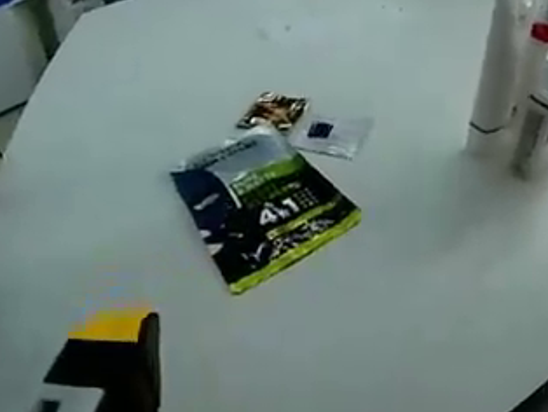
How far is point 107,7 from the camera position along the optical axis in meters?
0.909

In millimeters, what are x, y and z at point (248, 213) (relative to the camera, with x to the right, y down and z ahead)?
(-21, 7, 305)

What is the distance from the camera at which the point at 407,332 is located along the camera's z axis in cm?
21.9

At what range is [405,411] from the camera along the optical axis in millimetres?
185

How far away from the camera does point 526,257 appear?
0.232 meters

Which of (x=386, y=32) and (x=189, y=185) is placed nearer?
(x=189, y=185)

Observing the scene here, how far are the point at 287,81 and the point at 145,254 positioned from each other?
28.1cm

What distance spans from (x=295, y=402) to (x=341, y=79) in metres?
0.372

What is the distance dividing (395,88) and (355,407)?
356 millimetres

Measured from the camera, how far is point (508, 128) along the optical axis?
0.293m

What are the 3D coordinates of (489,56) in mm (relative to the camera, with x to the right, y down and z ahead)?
(169, -118, 239)

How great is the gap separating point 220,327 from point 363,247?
0.396 feet

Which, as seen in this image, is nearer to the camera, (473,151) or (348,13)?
(473,151)

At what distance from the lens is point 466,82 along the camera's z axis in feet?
1.323

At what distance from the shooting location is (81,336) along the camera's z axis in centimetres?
9.3

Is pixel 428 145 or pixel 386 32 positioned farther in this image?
pixel 386 32

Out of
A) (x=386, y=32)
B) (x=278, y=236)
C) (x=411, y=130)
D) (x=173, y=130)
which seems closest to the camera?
(x=278, y=236)

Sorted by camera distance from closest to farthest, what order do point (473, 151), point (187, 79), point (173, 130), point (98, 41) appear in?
point (473, 151) → point (173, 130) → point (187, 79) → point (98, 41)

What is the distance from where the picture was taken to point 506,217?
0.855 ft

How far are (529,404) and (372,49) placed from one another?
0.485 m

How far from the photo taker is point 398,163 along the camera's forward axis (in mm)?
323

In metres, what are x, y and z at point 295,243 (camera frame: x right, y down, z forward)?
(0.016, 0.028, 0.280)

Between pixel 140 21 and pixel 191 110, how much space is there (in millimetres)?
468
